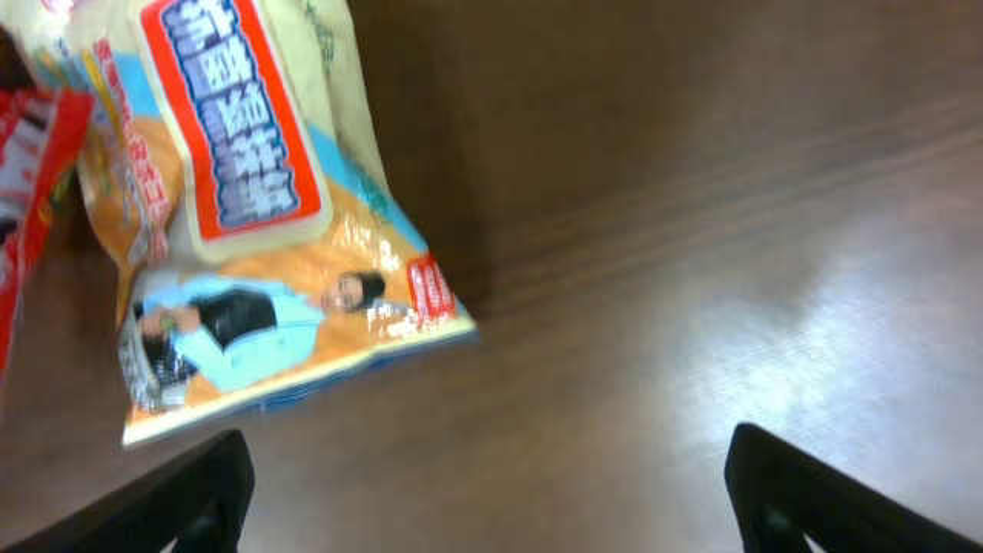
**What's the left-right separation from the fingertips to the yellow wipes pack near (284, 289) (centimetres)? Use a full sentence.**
Seen from the wrist camera, the yellow wipes pack near (284, 289) is offset from the fingertips by 7.1 centimetres left.

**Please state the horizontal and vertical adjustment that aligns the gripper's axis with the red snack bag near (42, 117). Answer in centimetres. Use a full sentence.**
To line the gripper up with the red snack bag near (42, 117) in its own frame, it should move 15.2 centimetres left and 4.7 centimetres up.

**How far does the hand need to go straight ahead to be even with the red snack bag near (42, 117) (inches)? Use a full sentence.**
For the fingertips to be even with the red snack bag near (42, 117), the arm must advance 4.1 inches.

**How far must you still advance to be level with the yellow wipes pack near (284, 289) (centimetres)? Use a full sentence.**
The remaining forward travel before the fingers are even with the yellow wipes pack near (284, 289) is 8.1 centimetres.

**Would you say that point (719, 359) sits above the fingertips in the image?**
Yes.

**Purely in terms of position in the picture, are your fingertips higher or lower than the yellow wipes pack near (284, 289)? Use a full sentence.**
The fingertips are lower in the picture.

